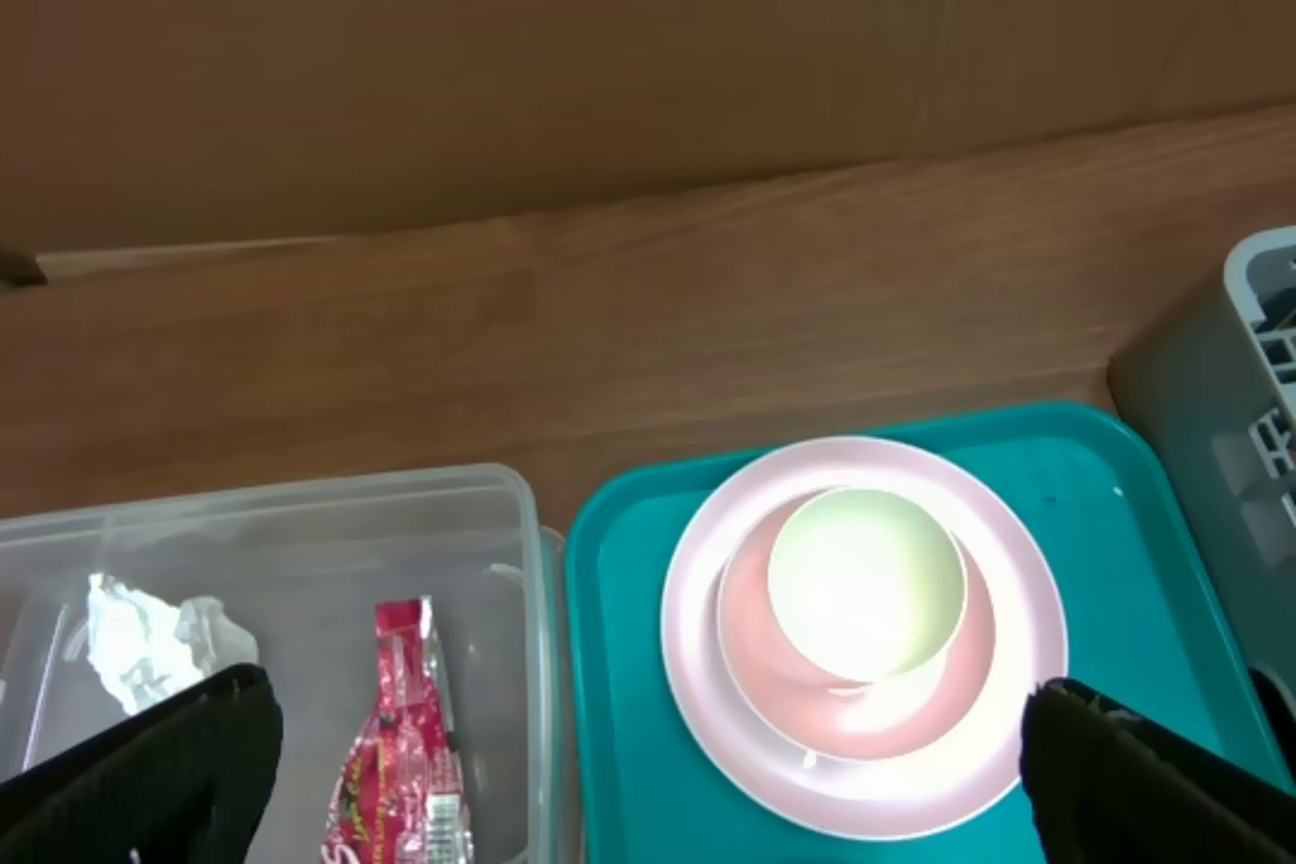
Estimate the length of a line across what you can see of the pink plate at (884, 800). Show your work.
Actual span ≈ 18.2 cm
Edges: (780, 813), (937, 460)
Span in the image = sqrt((937 - 780)^2 + (813 - 460)^2) = 386 px
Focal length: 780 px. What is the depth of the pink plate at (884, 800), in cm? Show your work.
Distance from the camera = focal length * actual span / span in the image = 780 * 18.2 / 386 = 36.8 cm
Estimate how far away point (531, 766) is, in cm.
30.1
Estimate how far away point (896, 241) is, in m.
0.472
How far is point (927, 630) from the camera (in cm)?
29.1
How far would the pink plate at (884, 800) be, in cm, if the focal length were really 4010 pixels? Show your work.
Distance from the camera = focal length * actual span / span in the image = 4010 * 18.2 / 386 = 189.1 cm
